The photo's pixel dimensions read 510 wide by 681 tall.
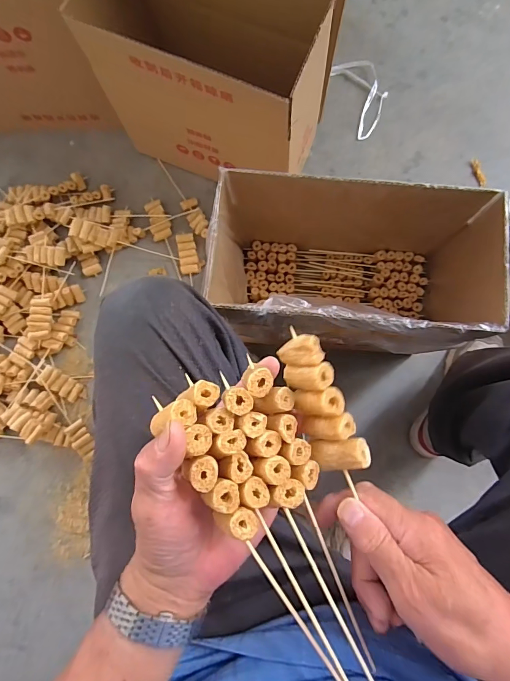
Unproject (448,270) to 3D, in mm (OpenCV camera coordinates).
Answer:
(332, -121, 630)

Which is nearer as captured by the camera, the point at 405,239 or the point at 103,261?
the point at 405,239

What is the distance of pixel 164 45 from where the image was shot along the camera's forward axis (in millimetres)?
750

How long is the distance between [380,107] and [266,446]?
90.1 cm

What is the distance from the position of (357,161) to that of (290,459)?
78.9cm

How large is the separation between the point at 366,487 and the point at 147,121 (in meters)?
0.780

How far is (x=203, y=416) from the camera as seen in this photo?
24.8cm

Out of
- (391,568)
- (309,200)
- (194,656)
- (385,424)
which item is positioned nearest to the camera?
(391,568)

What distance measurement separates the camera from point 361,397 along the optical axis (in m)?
0.776

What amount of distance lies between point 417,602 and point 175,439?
0.169 metres

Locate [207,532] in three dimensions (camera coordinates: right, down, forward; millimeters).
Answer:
(-31, 127, 267)

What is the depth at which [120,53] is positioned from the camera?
1.936 feet

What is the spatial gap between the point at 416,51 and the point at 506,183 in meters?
0.392

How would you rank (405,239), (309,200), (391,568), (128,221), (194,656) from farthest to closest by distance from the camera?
(128,221) → (405,239) → (309,200) → (194,656) → (391,568)

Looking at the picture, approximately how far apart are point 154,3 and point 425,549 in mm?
934

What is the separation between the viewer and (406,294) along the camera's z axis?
2.302ft

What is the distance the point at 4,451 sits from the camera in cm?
79.9

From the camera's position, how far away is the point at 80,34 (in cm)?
57.4

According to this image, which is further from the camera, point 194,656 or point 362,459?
point 194,656

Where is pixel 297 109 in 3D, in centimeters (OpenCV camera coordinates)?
(6.6, -35.7, 56.3)

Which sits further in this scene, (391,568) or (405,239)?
(405,239)

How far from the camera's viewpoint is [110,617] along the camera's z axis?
27.0 cm

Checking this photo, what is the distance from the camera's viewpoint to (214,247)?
496 mm
